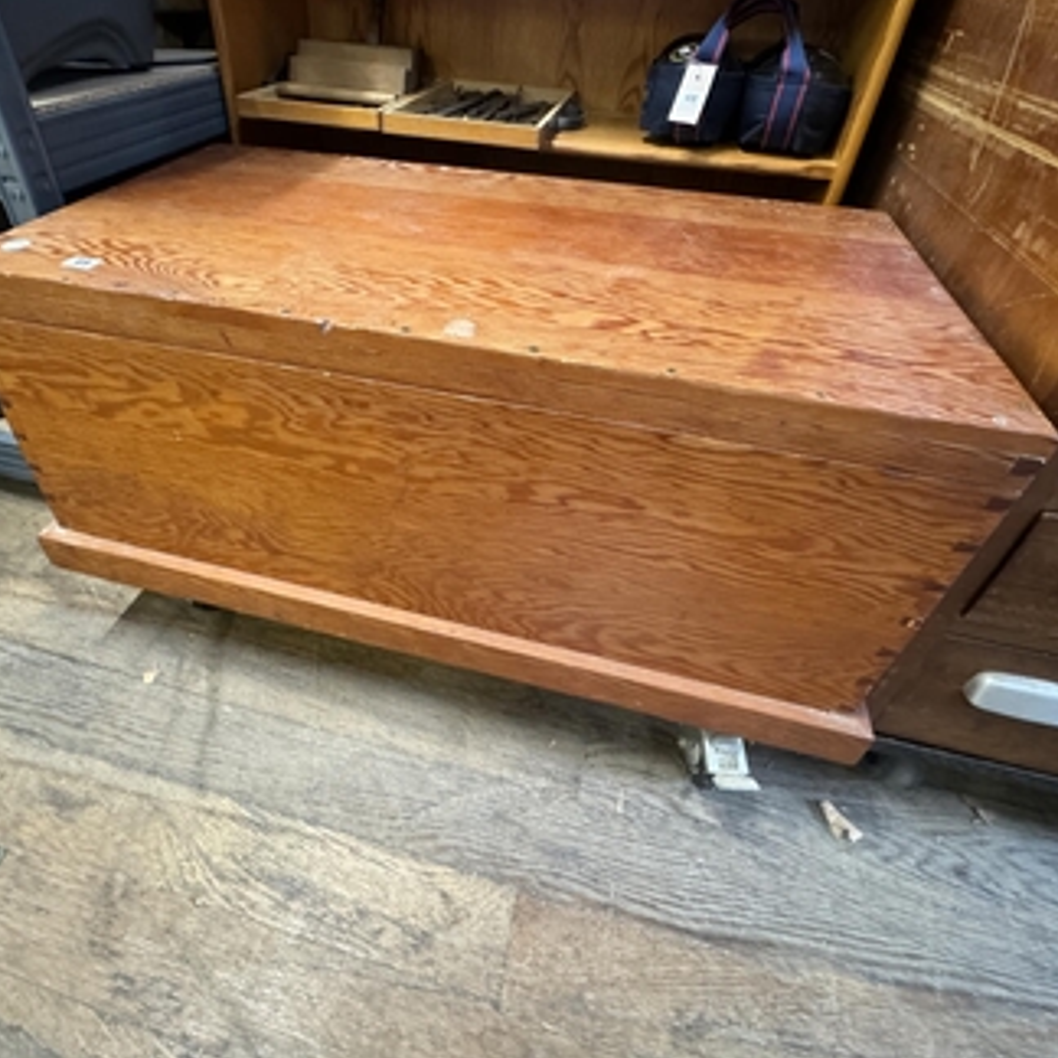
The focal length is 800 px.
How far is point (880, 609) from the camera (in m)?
0.75
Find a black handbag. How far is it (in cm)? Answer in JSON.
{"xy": [788, 86], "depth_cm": 101.0}
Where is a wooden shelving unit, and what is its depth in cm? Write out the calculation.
Position in the image: (553, 8)
Opposite edges: (213, 1), (906, 21)
Size in pixels = √((906 - 213)² + (21 - 1)²) = 693 px
Physical size ≈ 101.9 cm
Distance from the camera = focal length × physical size / size in pixels = 800 × 101.9 / 693 = 117.6 cm
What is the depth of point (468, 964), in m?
0.83
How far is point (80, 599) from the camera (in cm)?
118.1
